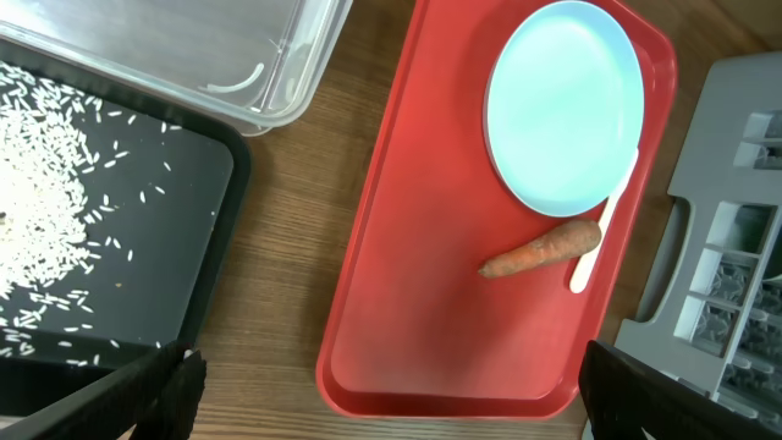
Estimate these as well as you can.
<question>Is the black tray seen at (175, 227) on the left or right of the gripper as seen in the photo?</question>
<answer>left</answer>
<question>Does the orange carrot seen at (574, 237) lie closer than 10 cm to the tips of the claw?</question>
<answer>No.</answer>
<question>Determine which is closer to the fingertips between the red tray seen at (452, 344) and the white spoon.</question>
<answer>red tray</answer>
